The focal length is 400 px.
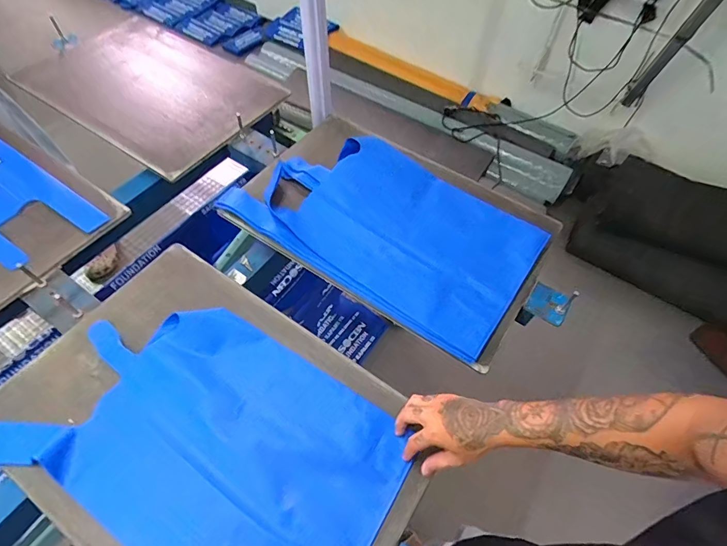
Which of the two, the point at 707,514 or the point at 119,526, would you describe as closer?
the point at 707,514

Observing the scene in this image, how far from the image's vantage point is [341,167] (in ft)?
2.821

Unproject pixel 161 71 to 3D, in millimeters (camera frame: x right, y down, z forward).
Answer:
(-512, -512, 1026)

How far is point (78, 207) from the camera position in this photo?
0.789m

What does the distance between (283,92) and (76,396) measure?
78.7cm

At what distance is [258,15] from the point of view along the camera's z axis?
2261 millimetres

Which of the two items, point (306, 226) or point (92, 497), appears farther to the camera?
point (306, 226)

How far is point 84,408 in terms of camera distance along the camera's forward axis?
0.609m

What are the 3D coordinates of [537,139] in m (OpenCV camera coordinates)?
(0.817, -0.627, 1.894)

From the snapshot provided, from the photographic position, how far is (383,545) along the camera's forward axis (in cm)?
53.5

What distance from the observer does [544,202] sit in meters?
1.894

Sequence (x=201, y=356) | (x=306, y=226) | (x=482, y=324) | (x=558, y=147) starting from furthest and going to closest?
(x=558, y=147) → (x=306, y=226) → (x=482, y=324) → (x=201, y=356)

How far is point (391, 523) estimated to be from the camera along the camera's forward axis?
21.57 inches

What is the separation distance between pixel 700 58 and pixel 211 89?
1452 millimetres

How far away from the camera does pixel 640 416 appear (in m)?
0.431

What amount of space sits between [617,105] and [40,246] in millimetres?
2106

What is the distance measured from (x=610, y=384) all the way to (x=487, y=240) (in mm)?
1315

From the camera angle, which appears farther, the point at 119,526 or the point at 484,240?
the point at 484,240

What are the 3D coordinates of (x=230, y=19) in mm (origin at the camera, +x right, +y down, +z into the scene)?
(-753, -1425, 2279)

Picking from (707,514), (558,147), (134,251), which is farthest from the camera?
(558,147)

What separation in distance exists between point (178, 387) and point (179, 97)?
0.719m

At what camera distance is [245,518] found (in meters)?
0.534

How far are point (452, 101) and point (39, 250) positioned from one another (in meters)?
1.803
